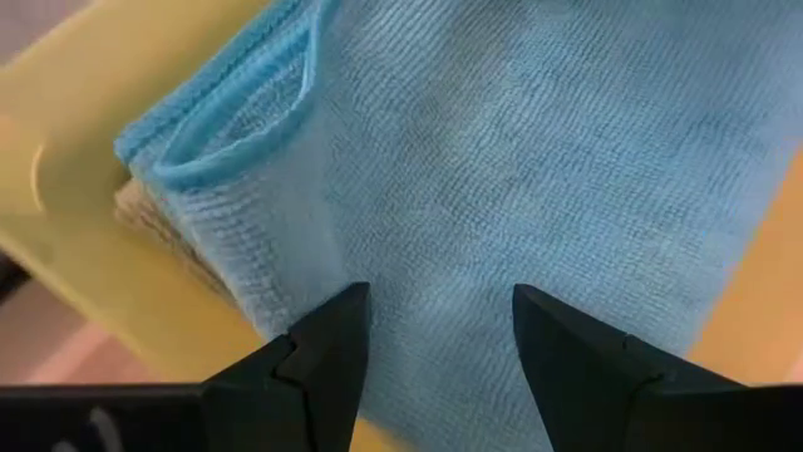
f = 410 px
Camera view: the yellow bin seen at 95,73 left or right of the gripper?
Left
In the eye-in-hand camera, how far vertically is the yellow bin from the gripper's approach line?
58 mm up
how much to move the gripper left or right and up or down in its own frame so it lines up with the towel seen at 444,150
2 mm right; 37 mm up
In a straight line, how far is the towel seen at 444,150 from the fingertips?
44 mm
